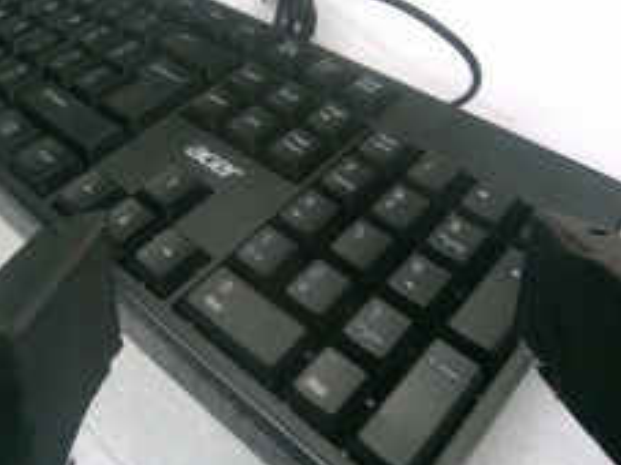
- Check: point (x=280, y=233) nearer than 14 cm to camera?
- no
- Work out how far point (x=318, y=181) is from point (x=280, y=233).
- roughly 25 mm
